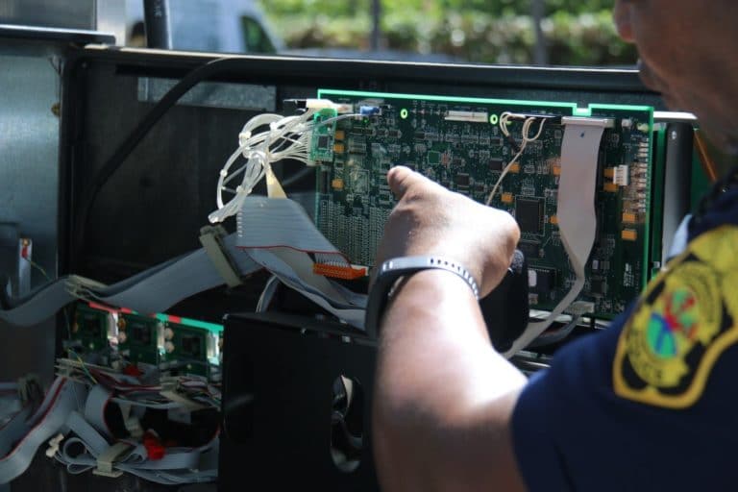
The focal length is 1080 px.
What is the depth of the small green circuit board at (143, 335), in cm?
230.9
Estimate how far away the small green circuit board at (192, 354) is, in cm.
223.4
